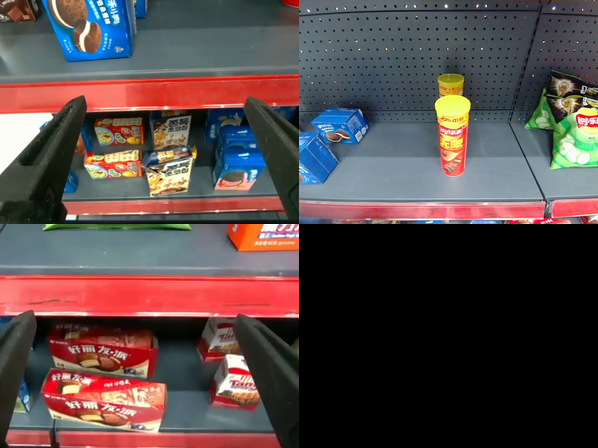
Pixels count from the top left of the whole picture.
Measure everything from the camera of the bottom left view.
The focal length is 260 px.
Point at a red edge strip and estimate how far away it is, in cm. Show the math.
Location: (175, 295)
Edge pixels: (178, 316), (179, 276)
Apparent size = sqrt((179 - 178)**2 + (316 - 276)**2) = 40 px
Physical size ~ 4.0 cm
Distance from the camera = focal length * physical size / apparent size = 260 * 4.0 / 40 = 26.0 cm
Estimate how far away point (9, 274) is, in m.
0.261
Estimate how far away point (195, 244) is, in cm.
28.3
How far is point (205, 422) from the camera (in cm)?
60.4
